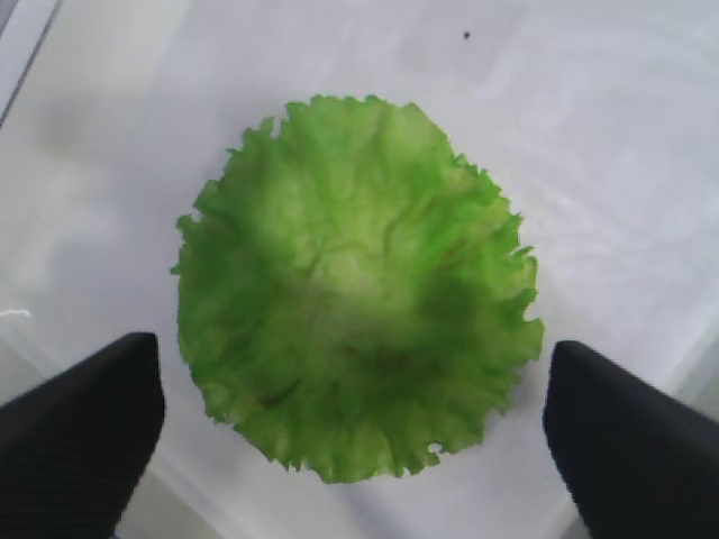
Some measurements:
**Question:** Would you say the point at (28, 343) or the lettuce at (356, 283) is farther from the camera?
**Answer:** The point at (28, 343) is further.

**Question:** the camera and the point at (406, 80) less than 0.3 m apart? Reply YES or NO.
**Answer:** YES.

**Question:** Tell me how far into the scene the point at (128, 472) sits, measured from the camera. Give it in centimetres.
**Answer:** 10.6 cm, roughly.

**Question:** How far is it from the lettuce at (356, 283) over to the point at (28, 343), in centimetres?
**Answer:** approx 15.1 cm

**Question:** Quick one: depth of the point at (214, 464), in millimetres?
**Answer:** 203 mm from the camera.

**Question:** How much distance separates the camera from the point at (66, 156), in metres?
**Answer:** 0.218 m or so.

